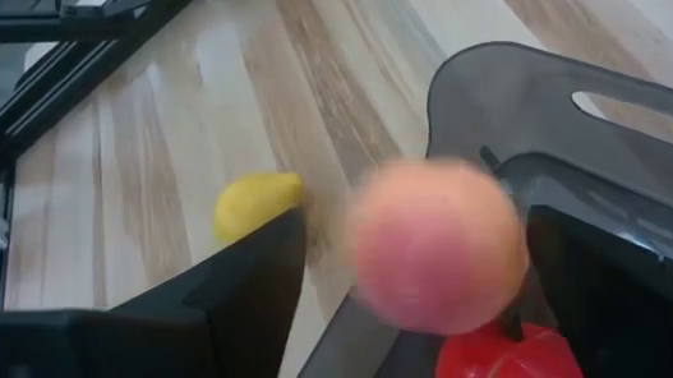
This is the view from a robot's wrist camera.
**Question:** How close are the fingertips to the blurred peach-coloured fruit @ (436,243), distance-wise?
**Answer:** Distance is 1.1 inches.

